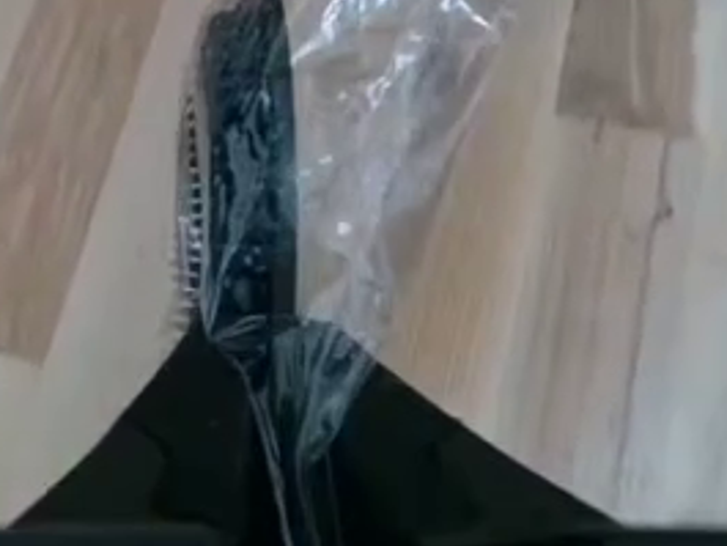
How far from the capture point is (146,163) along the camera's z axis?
0.28 meters

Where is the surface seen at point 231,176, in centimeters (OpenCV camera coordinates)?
(-1.5, -1.1, 10.2)

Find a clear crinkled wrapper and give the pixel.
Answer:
(245, 165)

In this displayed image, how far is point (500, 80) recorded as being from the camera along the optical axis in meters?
0.29

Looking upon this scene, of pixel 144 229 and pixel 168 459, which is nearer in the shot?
pixel 168 459

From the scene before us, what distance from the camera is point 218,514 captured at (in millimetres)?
61

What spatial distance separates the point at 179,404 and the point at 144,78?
229 mm

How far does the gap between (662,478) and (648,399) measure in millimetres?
21

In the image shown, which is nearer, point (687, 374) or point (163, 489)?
point (163, 489)

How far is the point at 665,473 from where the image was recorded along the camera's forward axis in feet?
0.86

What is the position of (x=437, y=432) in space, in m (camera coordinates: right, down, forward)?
(0.006, 0.013, 0.077)

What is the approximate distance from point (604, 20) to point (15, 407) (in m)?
0.22

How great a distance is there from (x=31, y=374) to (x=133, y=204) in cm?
6.1

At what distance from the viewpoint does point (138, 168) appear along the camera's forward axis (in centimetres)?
27.8

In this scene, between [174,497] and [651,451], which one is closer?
[174,497]

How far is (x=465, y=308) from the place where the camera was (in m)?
0.27

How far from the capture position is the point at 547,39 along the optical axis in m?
0.29

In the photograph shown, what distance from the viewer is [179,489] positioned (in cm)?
6.4
